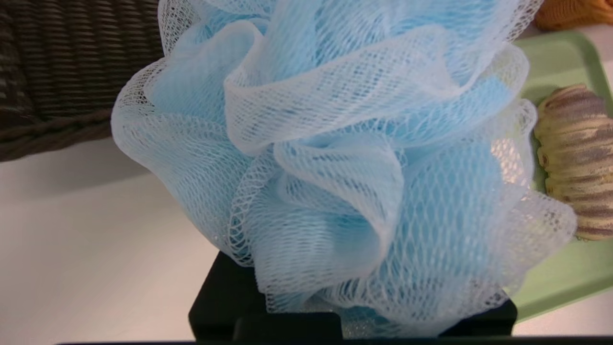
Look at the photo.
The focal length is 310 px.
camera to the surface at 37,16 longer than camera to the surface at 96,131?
Yes.
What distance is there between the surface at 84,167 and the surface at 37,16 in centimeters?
14.1
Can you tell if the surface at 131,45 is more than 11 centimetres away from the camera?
Yes.
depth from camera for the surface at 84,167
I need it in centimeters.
27.2
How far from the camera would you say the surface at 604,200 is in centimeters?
27.8
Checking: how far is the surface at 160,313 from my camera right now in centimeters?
26.6
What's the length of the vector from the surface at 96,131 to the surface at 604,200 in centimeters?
41.5
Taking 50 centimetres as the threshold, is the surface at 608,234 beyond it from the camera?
No.
